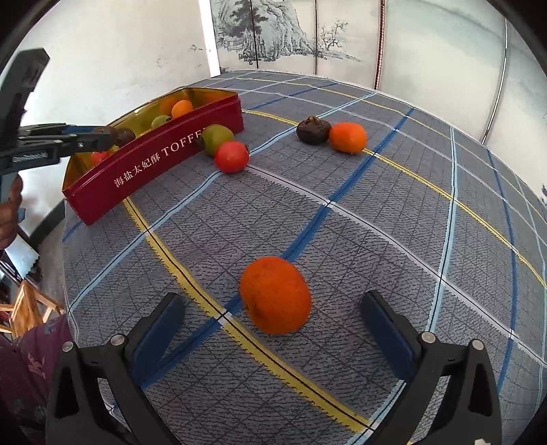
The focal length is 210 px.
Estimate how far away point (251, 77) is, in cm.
49.5
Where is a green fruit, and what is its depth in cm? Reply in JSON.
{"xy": [215, 135], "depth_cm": 18.9}
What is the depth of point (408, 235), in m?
0.137
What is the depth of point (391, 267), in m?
0.123
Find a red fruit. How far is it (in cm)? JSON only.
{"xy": [230, 158], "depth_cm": 17.3}
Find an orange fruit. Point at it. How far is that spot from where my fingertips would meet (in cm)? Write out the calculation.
Where the fingertips would meet: pixel (273, 290), depth ≈ 12.9 cm
Orange fruit: pixel (274, 292), depth ≈ 8.4 cm
Ahead = object depth - fingertip depth = 8.4 - 12.9 = -4.5 cm
Right of the fingertips ≈ 0.0 cm
Down from the fingertips ≈ -1.2 cm
Distance = √(ahead² + right² + down²) = √((-4.5)² + 0.0² + (-1.2)²) = 4.7 cm
